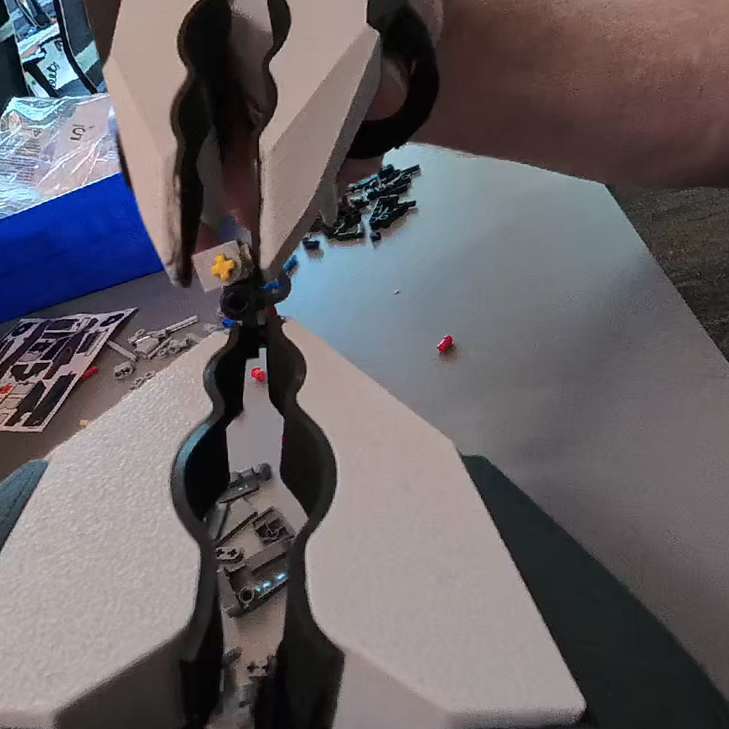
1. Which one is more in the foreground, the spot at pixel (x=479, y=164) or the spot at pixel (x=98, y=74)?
The spot at pixel (x=479, y=164).
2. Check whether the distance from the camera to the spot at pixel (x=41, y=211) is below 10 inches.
No.
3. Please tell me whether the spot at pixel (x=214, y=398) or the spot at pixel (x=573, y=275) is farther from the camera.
The spot at pixel (x=573, y=275).
